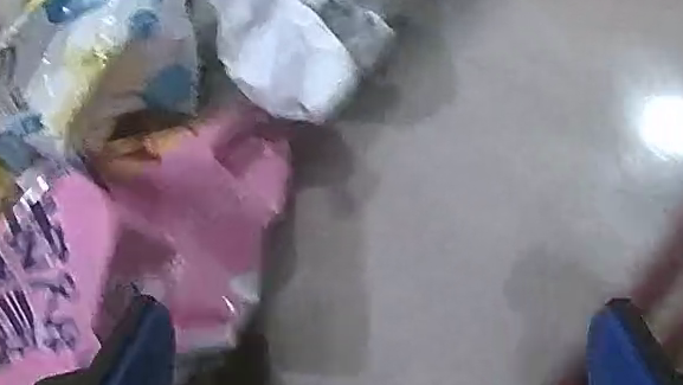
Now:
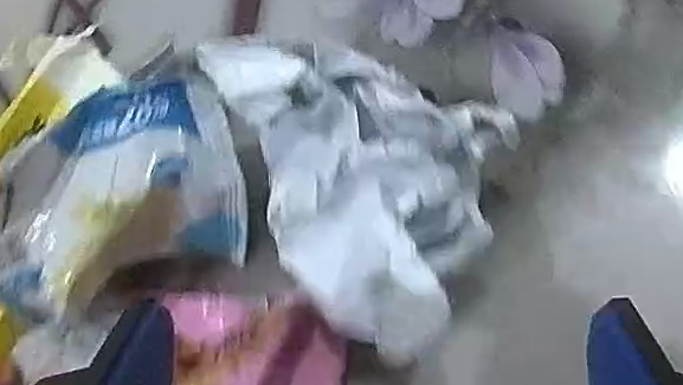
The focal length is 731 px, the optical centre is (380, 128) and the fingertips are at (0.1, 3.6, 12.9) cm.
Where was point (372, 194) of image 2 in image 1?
out of view
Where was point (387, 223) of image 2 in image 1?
[302, 11]
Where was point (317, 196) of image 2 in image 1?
[251, 9]
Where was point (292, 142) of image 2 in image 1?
out of view
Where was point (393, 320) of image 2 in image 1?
[312, 80]
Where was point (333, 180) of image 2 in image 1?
out of view
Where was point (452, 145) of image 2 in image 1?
out of view
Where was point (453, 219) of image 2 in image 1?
[358, 19]
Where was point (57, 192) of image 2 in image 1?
[51, 51]
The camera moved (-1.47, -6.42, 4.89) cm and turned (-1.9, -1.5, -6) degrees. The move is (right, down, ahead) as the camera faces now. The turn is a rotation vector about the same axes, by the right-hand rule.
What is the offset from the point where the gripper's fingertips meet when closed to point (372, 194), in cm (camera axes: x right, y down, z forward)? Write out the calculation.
Same point in image 1: out of view, so can't triangulate
Estimated depth ≈ 16.6 cm
Right of the camera = (x − centre x) × depth ÷ focal length = (372 − 380) × 16.6 ÷ 731 = -0.2 cm
Down from the camera = (y − centre y) × depth ÷ focal length = (194 − 128) × 16.6 ÷ 731 = 1.5 cm
Offset = (right, down, depth) − fingertips = (-0.2, 1.5, 16.6) − (0.1, 3.6, 12.9) = (-0.3, -2.1, 3.7) cm
Between the fingers? no
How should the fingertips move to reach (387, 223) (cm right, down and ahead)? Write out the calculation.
Same point in image 1: (302, 11)
Lens distortion: small
Without the rotation = (302, 11) rotated by (1.9, 1.5, 6) degrees = (335, -20)
Parallax in y = -20 − 223 = -243 px
Pixels from centre = -20 − 128 = -148 px
Depth = (focal length × move down − pixels from centre × move ahead) ÷ parallax = (731 × (-6.42) − (-148) × 4.89) ÷ (-243) = (-4693.02 − (-723.72)) ÷ (-243) = -3969.3 ÷ (-243) = 16.3 cm
Right of the camera = (x − centre x) × depth ÷ focal length = (387 − 380) × 16.3 ÷ 731 = 0.2 cm
Down from the camera = (y − centre y) × depth ÷ focal length = (223 − 128) × 16.3 ÷ 731 = 2.1 cm
Offset = (right, down, depth) − fingertips = (0.2, 2.1, 16.3) − (0.1, 3.6, 12.9) = (0.1, -1.5, 3.4) cm
Between the fingers? no
